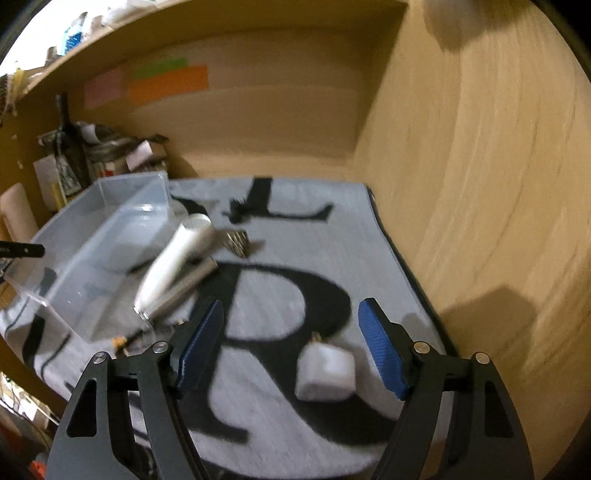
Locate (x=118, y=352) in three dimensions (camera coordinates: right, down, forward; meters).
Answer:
(-0.152, 0.095, 0.143)

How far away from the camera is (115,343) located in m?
0.146

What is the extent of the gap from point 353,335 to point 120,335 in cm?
22.2

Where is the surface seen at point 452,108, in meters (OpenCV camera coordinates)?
(0.144, -0.121, 0.135)

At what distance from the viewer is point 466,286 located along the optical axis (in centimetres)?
14.0

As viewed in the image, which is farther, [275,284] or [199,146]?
[199,146]

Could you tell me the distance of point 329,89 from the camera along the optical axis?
38.0 centimetres

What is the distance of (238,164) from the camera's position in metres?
0.483

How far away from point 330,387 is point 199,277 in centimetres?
16.8

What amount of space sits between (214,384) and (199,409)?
25 millimetres

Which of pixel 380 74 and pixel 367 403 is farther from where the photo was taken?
pixel 380 74

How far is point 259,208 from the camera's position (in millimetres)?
360

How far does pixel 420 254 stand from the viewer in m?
0.217

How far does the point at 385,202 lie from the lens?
30.9 cm

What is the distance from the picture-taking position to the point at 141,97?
1.185 feet

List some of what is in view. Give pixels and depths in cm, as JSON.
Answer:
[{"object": "metal tube", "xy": [185, 292], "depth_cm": 21.2}, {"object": "black clip", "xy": [238, 214], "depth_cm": 33.4}, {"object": "white plug block", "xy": [327, 373], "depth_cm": 12.4}, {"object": "bin", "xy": [129, 192], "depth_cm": 31.2}, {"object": "wooden side wall", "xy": [480, 185], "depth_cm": 12.2}]

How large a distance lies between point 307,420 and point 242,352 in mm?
77

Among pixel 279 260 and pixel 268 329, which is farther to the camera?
pixel 279 260
